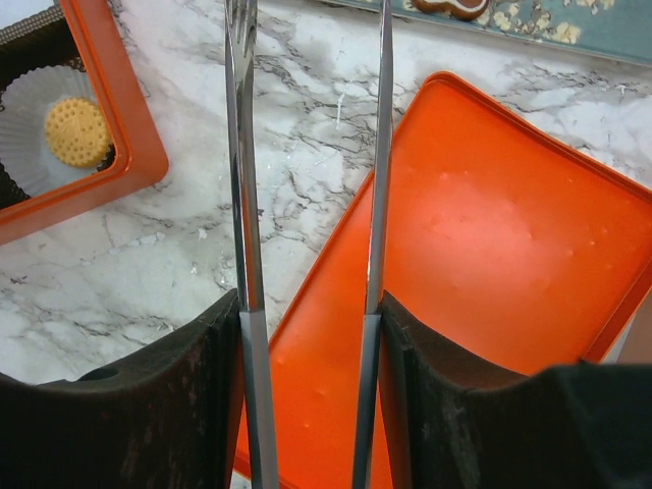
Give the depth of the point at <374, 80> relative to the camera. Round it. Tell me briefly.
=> It's roughly 11 inches from the lens.
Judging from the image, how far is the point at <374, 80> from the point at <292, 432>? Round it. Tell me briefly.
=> ~10 inches
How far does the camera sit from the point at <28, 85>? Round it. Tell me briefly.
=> Approximately 11 inches.
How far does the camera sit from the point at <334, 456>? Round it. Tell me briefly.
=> The depth is 12 inches.
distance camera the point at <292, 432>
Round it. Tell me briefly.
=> The depth is 12 inches.
